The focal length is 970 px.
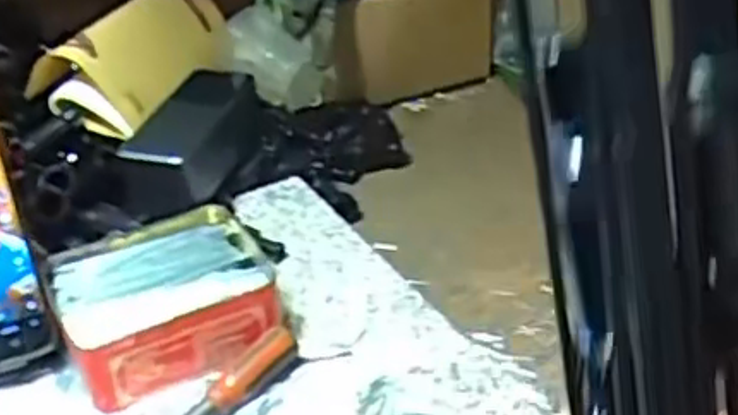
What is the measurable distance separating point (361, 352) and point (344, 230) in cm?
12.3

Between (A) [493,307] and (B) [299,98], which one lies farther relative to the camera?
(B) [299,98]

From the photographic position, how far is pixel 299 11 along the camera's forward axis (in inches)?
32.14

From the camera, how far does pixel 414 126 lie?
843mm

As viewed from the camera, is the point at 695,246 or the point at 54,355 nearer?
the point at 695,246

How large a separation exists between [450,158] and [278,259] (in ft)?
0.687

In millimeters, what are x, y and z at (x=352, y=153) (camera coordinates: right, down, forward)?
(-13, -43, 775)

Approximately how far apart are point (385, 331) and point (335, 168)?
0.217 metres

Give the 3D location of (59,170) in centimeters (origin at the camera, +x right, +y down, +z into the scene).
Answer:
(-21.6, -2.6, 67.5)

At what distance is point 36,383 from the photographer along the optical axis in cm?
57.3

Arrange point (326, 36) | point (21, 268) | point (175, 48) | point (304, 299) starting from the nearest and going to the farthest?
point (21, 268) → point (304, 299) → point (326, 36) → point (175, 48)

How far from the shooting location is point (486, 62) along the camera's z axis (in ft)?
2.867

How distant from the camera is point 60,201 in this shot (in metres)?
0.641

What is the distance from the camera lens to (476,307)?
24.99 inches

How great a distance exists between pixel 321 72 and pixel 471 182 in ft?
0.538

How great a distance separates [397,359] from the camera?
56.1 cm

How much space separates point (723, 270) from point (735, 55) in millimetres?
40

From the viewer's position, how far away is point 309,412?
525 mm

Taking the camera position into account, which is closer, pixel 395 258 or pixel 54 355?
pixel 54 355

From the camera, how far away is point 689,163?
183mm

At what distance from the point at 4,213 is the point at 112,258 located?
3.01 inches

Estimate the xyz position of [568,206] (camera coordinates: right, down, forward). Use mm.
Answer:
(38, 0, 184)

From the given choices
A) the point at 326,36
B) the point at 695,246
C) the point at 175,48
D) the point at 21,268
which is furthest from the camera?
the point at 175,48
